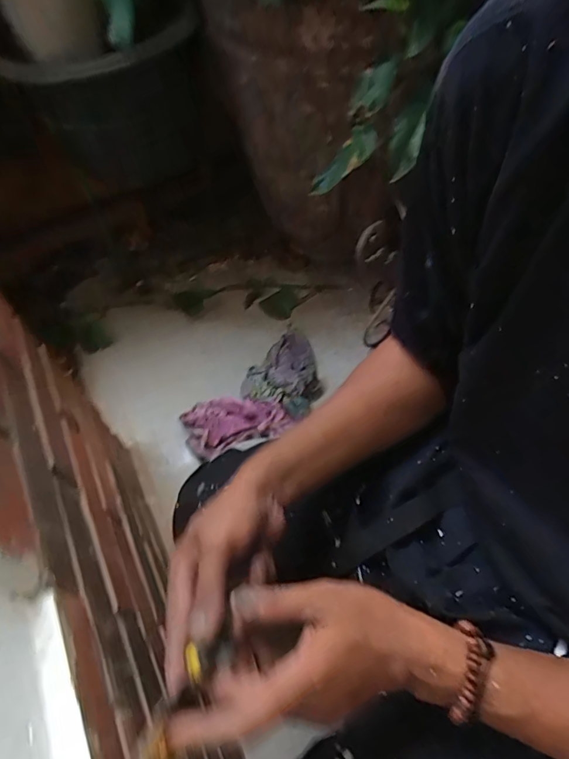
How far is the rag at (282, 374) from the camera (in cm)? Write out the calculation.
Opposite edges: (305, 335), (243, 398)
Physical size: about 17.5 cm
Apparent size = sqrt((305 - 243)^2 + (398 - 335)^2) = 88 px
Focal length: about 450 px
Depth = focal length * physical size / apparent size = 450 * 17.5 / 88 = 89.5 cm
